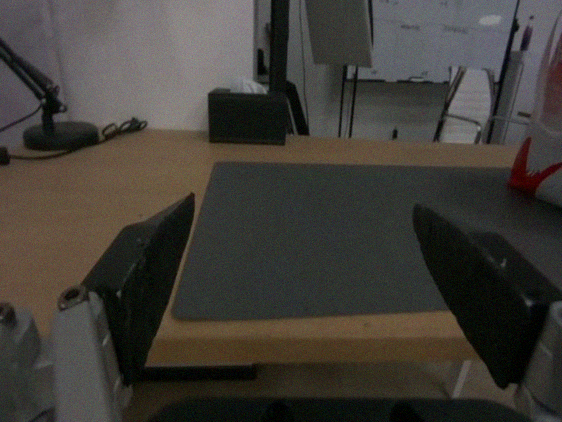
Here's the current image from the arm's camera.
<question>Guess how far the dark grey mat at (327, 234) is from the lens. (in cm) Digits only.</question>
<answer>38.7</answer>
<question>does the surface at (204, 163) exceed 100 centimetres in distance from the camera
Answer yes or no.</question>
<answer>no</answer>
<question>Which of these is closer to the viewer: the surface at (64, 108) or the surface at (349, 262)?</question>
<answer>surface at (349, 262)</answer>
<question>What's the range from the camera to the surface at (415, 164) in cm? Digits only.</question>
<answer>67.7</answer>
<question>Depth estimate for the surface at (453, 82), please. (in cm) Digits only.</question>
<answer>230.8</answer>
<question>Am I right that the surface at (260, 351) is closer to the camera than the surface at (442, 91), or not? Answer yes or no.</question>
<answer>yes</answer>
